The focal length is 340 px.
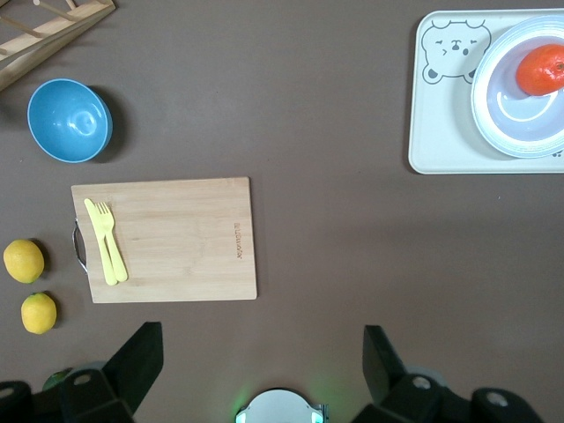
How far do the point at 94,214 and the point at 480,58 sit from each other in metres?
0.741

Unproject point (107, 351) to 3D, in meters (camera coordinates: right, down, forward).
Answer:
(-0.374, 0.288, 0.717)

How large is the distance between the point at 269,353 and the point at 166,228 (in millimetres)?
332

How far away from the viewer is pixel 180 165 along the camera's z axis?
62.8 cm

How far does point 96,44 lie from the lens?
584mm

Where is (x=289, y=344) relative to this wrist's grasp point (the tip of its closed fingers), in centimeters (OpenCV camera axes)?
(2.0, 20.4, 54.1)

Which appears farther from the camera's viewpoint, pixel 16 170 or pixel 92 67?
pixel 16 170

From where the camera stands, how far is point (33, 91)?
1.981 ft

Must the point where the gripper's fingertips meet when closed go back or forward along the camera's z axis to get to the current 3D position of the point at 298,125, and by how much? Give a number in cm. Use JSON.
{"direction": "forward", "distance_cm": 44.5}

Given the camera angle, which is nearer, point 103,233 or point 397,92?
point 397,92

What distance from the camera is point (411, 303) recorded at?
0.680m

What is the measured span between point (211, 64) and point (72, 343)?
0.633 m

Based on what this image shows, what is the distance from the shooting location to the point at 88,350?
2.356 ft

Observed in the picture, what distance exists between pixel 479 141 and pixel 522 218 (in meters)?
0.172

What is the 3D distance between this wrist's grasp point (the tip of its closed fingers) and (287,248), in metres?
0.495

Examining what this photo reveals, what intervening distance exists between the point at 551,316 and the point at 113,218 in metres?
0.879

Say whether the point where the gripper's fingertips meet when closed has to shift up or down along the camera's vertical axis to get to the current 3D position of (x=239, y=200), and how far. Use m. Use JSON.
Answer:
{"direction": "up", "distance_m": 0.089}

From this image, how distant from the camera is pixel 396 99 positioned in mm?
596

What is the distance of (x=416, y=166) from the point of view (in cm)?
61.4

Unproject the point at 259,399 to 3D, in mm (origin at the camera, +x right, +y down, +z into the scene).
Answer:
(-53, 390, 718)

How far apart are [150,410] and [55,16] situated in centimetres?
79.5

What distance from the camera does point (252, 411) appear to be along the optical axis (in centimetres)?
71.2

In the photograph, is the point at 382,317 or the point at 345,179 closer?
the point at 345,179

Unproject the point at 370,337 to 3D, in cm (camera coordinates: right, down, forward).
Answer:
(3.5, 5.0, 13.8)

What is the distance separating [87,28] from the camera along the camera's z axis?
1.891 ft
